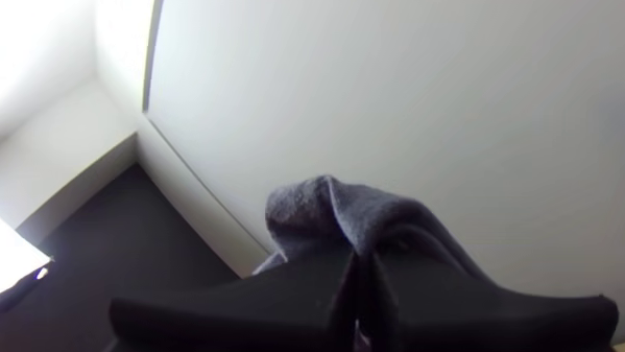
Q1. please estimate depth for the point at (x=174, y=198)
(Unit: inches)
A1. 67.5 inches

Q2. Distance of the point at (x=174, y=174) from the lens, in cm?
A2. 149.1 centimeters

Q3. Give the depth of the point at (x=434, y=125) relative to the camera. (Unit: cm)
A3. 56.4 centimeters

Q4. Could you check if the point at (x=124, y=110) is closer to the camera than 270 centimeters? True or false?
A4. True

